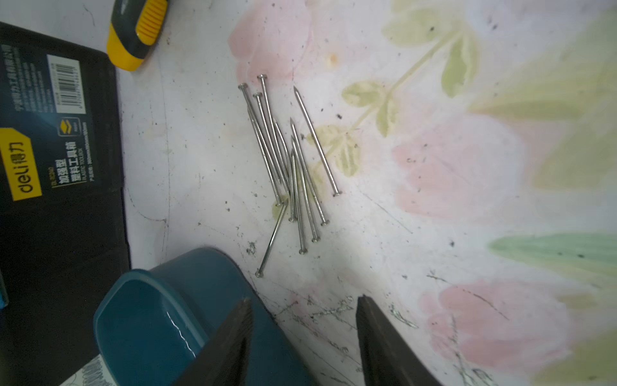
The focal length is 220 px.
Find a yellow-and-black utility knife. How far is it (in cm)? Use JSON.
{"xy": [138, 16], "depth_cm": 16.4}
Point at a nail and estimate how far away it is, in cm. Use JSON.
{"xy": [328, 172], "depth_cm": 15.0}
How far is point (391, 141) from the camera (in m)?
0.132
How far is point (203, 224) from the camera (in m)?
0.213
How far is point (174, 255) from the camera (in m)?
0.241
